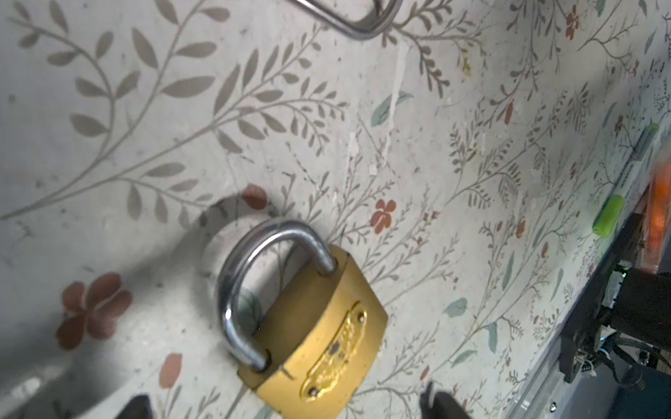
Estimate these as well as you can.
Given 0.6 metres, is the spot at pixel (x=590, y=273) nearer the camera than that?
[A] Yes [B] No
[A] Yes
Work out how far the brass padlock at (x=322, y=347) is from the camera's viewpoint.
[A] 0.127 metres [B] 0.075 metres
[A] 0.127 metres
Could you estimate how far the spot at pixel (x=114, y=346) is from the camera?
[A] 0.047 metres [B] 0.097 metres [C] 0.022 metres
[B] 0.097 metres
